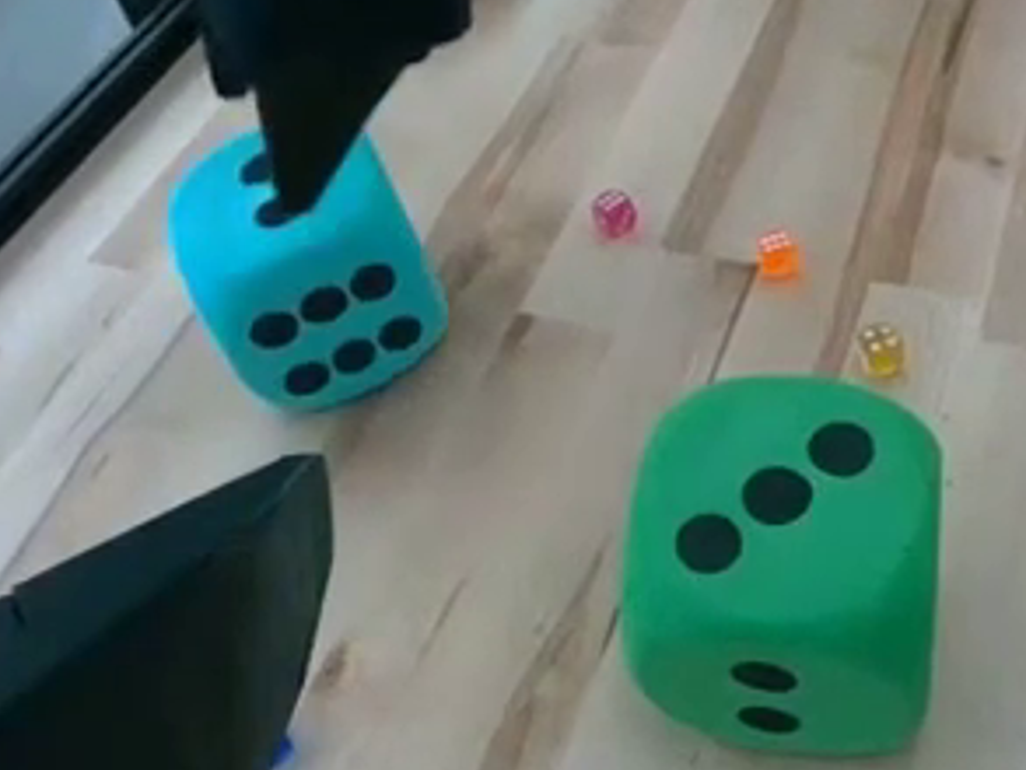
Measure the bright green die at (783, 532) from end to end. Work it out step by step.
Physical span ≈ 10.0 cm
Edges: (769, 747), (794, 381)
Apparent span = sqrt((794 - 769)^2 + (747 - 381)^2) = 367 px
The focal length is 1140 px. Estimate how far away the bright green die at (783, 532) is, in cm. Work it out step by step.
Distance from the camera = focal length * physical span / apparent span = 1140 * 10.0 / 367 = 31.1 cm
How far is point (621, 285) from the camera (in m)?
0.453
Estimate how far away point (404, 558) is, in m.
0.387
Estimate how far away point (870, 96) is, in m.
0.504
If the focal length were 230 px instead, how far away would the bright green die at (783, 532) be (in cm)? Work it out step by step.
Distance from the camera = focal length * physical span / apparent span = 230 * 10.0 / 367 = 6.3 cm
